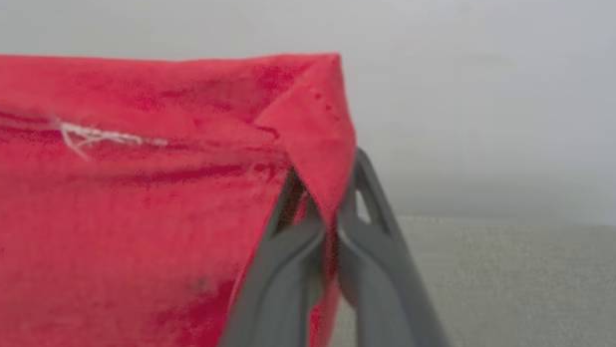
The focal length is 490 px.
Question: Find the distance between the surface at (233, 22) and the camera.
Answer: I'd estimate 46.7cm.

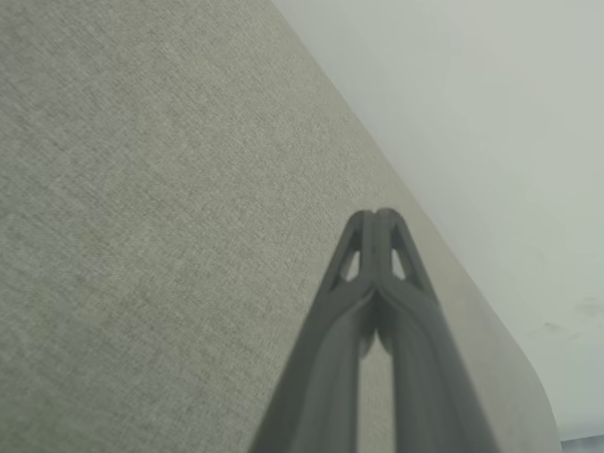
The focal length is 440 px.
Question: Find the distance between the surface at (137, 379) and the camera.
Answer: I'd estimate 17.8cm.

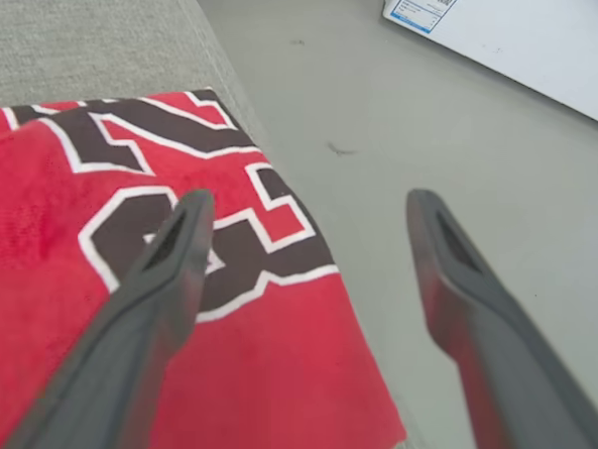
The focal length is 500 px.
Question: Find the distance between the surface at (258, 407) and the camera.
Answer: I'd estimate 12.8cm.

